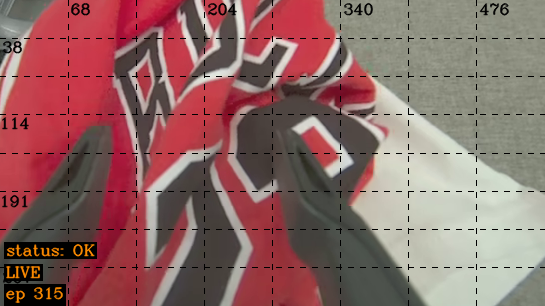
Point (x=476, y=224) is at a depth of 17 centimetres.
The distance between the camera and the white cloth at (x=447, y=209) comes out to 17 centimetres.
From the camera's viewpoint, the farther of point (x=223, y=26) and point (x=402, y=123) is point (x=402, y=123).
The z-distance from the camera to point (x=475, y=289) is 16 centimetres.
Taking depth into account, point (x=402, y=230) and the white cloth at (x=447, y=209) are 2 centimetres apart.
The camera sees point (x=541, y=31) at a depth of 22 centimetres.
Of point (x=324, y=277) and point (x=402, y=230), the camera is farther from point (x=402, y=230).
